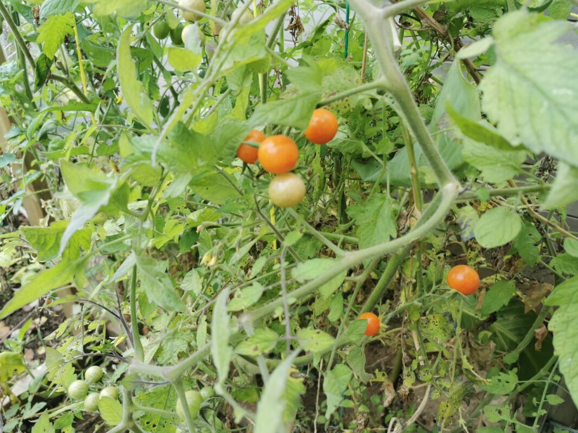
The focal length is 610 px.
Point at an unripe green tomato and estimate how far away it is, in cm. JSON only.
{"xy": [286, 190], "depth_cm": 40.0}
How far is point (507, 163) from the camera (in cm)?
40.6
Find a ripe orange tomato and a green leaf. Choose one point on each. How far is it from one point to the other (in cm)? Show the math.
Ripe orange tomato: pixel (278, 154), depth ≈ 39.2 cm
Green leaf: pixel (131, 80), depth ≈ 42.5 cm
Gap across the image ≈ 11.7 cm
Depth gap = 42.5 - 39.2 = 3.3 cm
Total distance = √(gap across the image² + depth gap²) = √(11.7² + 3.3²) = 12.2 cm
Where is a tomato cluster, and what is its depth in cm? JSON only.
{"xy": [286, 156], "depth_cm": 39.4}
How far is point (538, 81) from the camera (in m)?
0.331
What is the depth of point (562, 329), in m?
0.469
